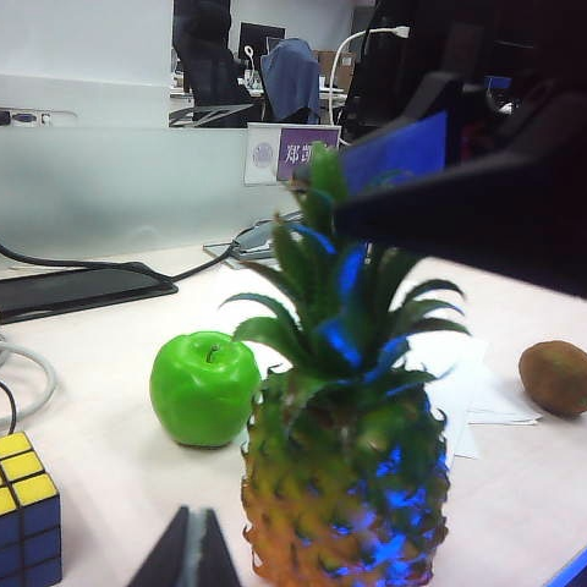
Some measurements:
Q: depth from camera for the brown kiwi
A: Roughly 45.6cm
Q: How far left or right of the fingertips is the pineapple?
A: Right by 4.8cm
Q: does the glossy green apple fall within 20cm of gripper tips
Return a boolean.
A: False
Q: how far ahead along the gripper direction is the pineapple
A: Roughly 10.1cm
